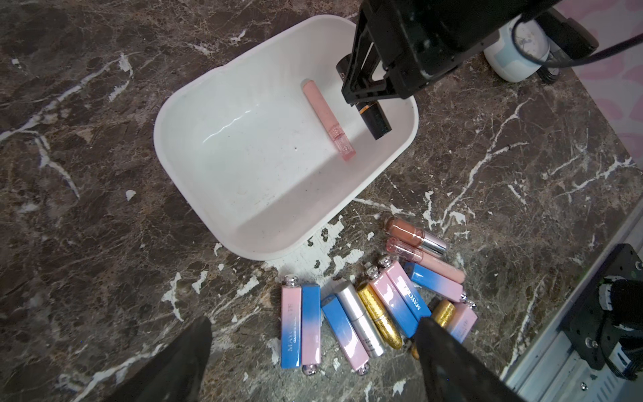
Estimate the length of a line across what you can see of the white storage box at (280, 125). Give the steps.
Physical size ≈ 16.5 cm
Edges: (230, 62), (345, 206)
Size in pixels = √((345 − 230)² + (206 − 62)²) = 184 px
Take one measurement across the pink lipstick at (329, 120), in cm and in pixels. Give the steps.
Physical size ≈ 10.9 cm
Edges: (305, 80), (351, 158)
Size in pixels = √((351 − 305)² + (158 − 80)²) = 91 px
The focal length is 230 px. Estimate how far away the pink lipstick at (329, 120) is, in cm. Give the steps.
Distance = focal length × physical size ÷ size in pixels = 230 × 10.9 ÷ 91 = 27.5 cm
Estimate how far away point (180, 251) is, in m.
0.231
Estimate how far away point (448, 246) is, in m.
0.303
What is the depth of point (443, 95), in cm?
34.8
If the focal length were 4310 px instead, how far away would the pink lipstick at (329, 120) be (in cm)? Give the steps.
Distance = focal length × physical size ÷ size in pixels = 4310 × 10.9 ÷ 91 = 516.3 cm
